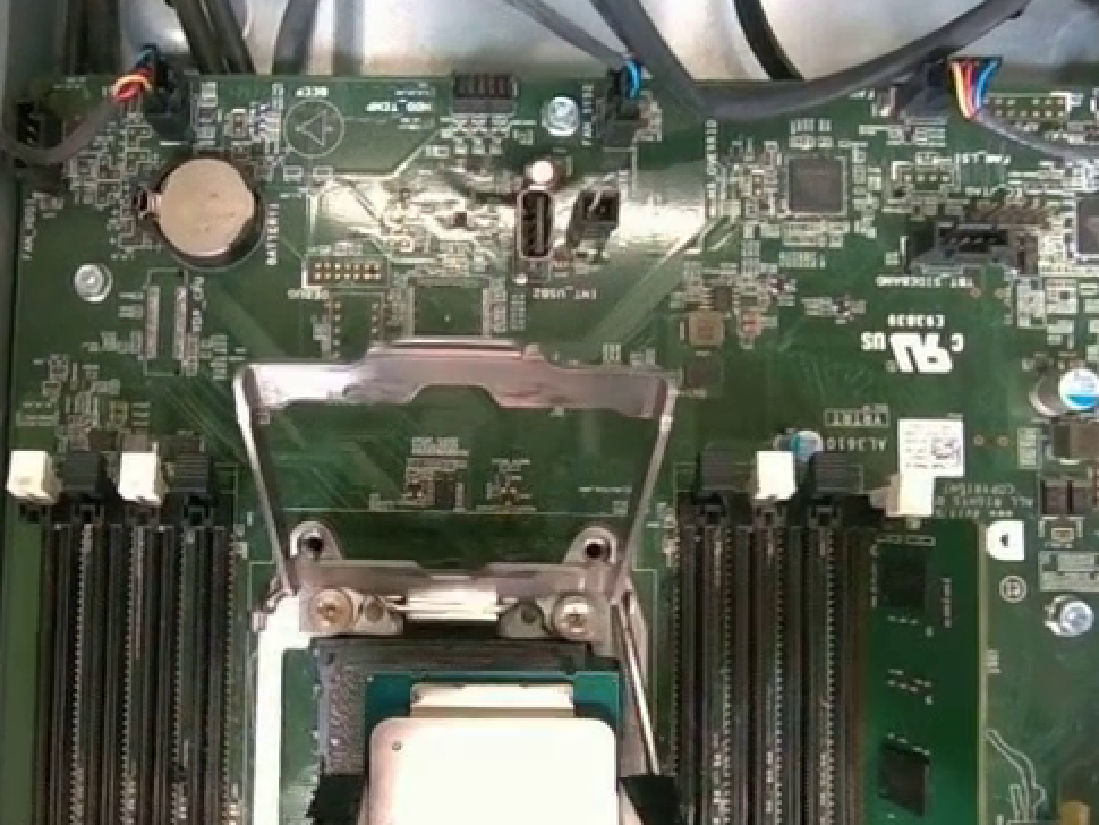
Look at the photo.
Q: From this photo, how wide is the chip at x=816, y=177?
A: 12 millimetres
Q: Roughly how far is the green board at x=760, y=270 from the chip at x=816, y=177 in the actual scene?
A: 22 millimetres
